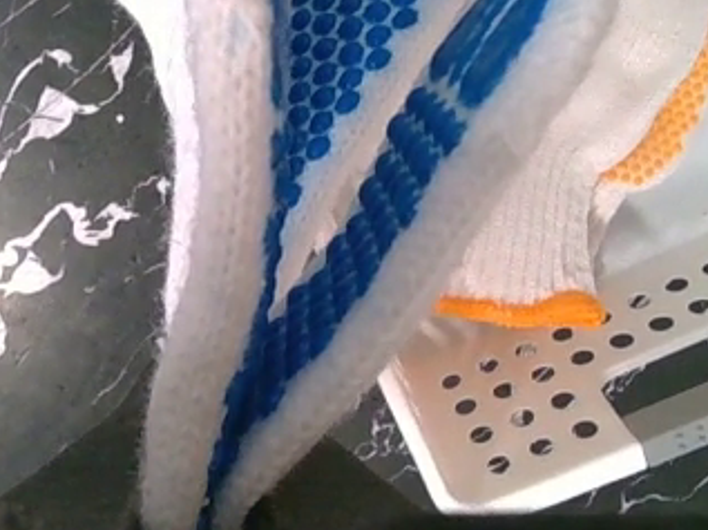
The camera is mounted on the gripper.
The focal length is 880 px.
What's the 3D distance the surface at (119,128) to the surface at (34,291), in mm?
70 millimeters
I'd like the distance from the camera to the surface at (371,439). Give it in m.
0.369 meters
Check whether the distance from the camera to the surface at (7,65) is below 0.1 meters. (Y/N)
N
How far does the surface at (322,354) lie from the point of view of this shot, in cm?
8.4 centimeters
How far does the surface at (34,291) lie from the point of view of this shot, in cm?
31.2 centimeters
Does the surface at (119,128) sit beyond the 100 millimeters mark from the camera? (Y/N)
Y
